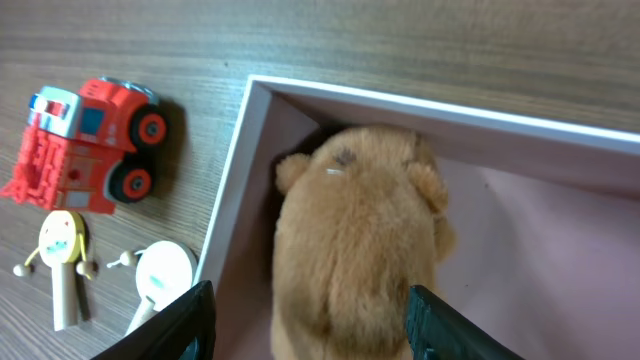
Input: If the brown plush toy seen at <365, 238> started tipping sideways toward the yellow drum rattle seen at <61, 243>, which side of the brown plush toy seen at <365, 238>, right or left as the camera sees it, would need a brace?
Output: left
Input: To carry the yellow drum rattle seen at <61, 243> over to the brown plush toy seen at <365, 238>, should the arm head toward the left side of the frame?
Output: no
